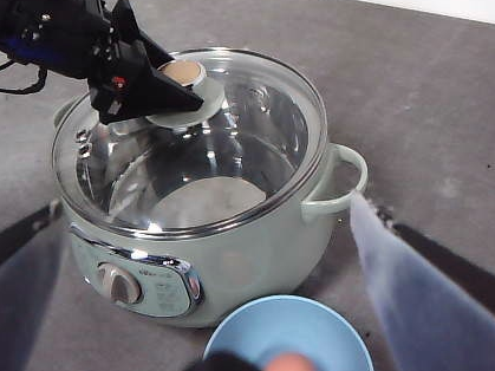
* **the lid at [142, 179] forward offset from the jaw tips along the gripper's axis:** 14.8 in
* **the blue bowl at [271, 326] range from camera:** 16.5 in
* **L/R offset from the fingertips to the blue bowl at [271, 326]:** 1.8 in to the right
* **wrist cam up-down from the gripper axis to the blue bowl at [271, 326]:** 9.3 in down
* **the lid at [142, 179] horizontal offset from tool tip:** 2.9 in to the left
